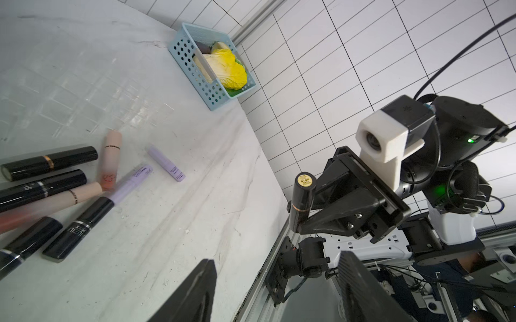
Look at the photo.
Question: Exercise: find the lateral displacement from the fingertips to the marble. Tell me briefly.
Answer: Maybe 115 mm left.

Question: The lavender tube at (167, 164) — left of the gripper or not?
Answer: Yes.

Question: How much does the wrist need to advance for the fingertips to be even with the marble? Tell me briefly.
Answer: Approximately 261 mm.

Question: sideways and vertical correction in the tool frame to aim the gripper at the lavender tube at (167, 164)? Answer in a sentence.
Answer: The gripper should go 194 mm left and 76 mm down.

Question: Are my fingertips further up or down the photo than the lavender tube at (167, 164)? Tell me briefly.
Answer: In the photo, the fingertips appear further down.

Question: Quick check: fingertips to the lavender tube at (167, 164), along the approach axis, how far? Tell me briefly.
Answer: Roughly 250 mm.

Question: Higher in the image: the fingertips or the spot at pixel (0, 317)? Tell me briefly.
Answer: The fingertips are higher in the image.

